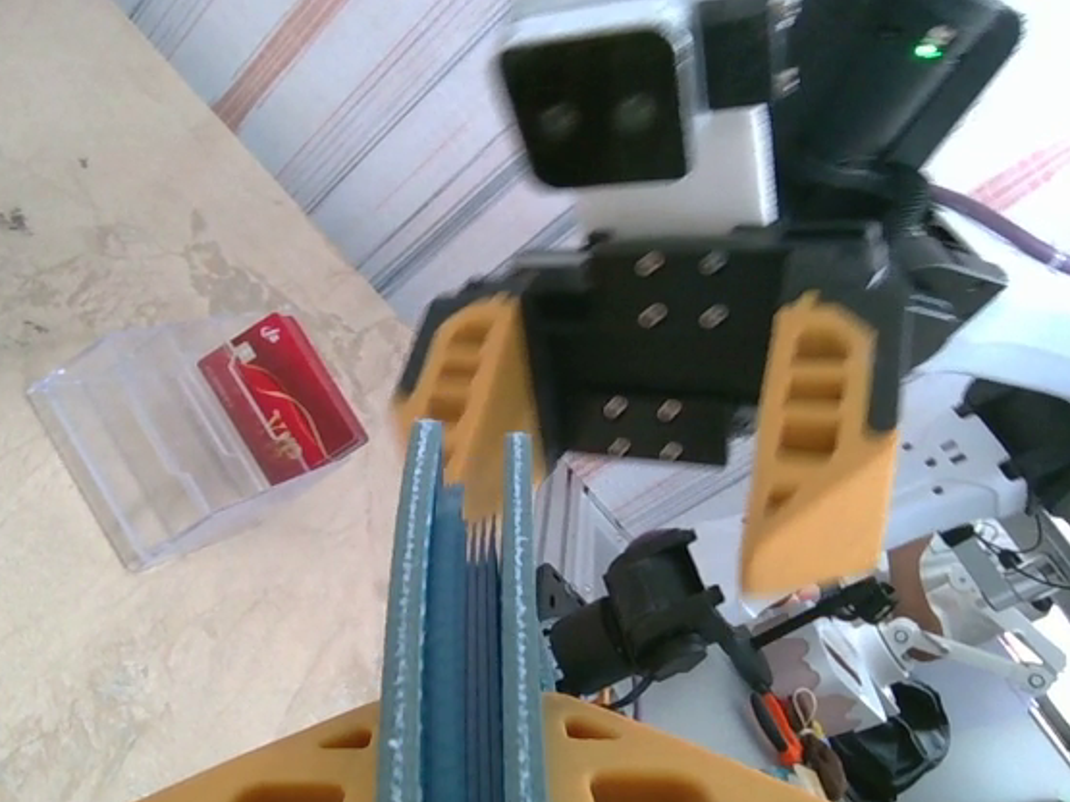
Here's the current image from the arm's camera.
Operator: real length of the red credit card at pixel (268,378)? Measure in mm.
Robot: 88 mm.
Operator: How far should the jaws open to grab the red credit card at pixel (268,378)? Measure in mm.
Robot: 59 mm.
